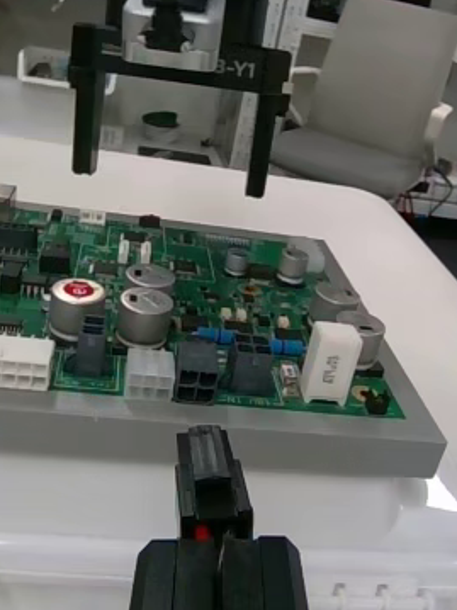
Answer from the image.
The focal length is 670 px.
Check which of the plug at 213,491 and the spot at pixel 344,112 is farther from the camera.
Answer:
The spot at pixel 344,112
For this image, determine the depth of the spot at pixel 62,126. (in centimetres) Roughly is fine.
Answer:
Around 249 centimeters
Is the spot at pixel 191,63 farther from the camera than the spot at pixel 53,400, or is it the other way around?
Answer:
The spot at pixel 191,63
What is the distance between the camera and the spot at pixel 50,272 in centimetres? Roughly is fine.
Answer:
Around 27 centimeters
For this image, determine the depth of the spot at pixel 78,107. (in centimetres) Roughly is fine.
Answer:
Around 36 centimeters
